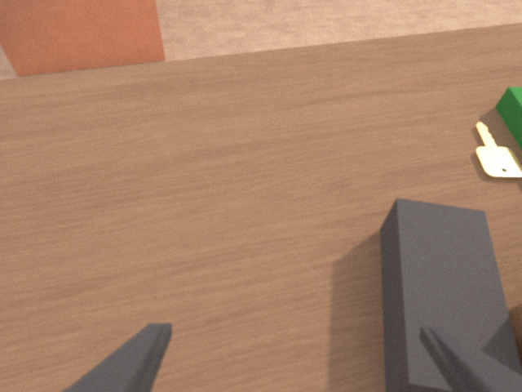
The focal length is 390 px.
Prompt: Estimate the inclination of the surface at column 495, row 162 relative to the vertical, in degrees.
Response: About 90°

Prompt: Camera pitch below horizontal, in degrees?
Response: About 53°

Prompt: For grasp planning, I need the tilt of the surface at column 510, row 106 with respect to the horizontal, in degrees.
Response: About 90°

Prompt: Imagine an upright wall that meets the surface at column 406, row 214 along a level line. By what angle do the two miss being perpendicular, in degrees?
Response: About 0°

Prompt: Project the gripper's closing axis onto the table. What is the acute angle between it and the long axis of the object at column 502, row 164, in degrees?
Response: About 89°

